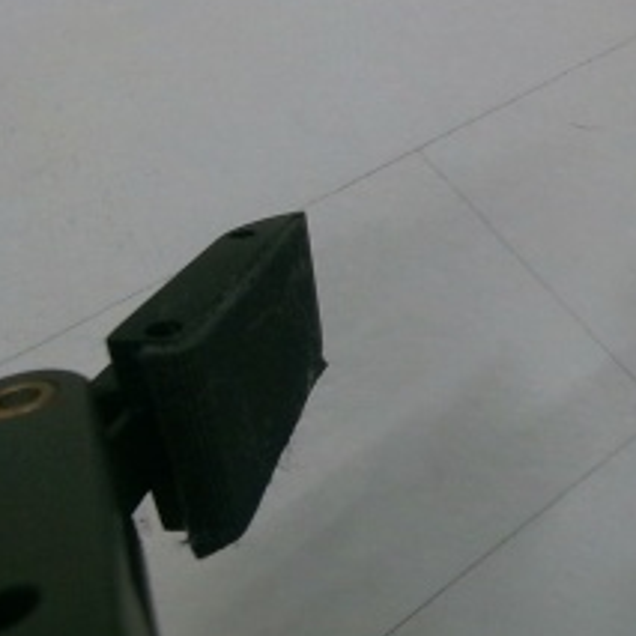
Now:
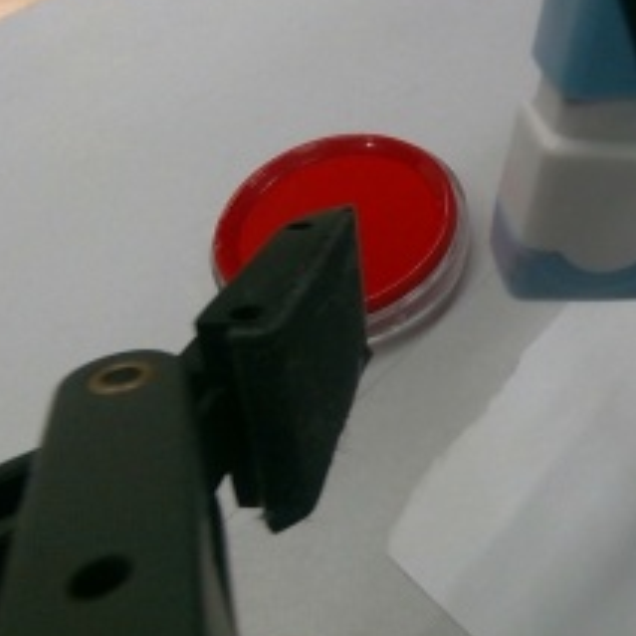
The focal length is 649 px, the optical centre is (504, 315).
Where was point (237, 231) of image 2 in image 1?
out of view
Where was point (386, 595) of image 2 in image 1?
out of view
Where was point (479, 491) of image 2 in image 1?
out of view
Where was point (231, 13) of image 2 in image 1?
out of view
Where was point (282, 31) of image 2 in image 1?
out of view
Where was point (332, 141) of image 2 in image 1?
out of view
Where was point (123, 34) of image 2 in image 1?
out of view
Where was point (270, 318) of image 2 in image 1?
on the gripper
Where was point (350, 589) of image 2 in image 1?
out of view
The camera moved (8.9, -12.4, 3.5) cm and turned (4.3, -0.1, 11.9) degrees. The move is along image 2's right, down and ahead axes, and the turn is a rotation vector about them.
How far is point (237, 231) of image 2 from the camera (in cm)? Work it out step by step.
Same point in image 1: out of view, so can't triangulate
Estimated depth ≈ 20.0 cm
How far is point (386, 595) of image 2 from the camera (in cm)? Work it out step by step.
Same point in image 1: out of view, so can't triangulate
Estimated depth ≈ 15.0 cm
